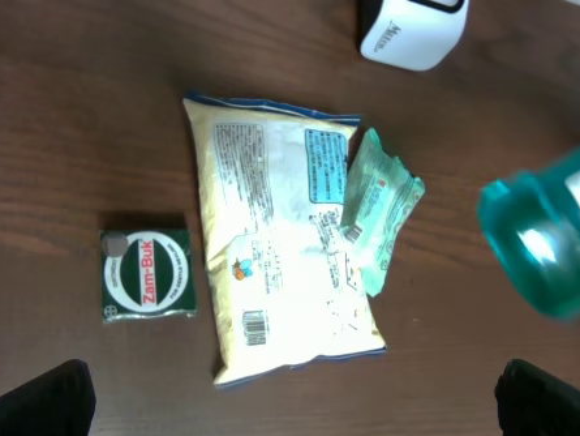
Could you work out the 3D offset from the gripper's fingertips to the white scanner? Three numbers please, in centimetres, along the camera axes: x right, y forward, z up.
(11.1, 28.5, 22.1)
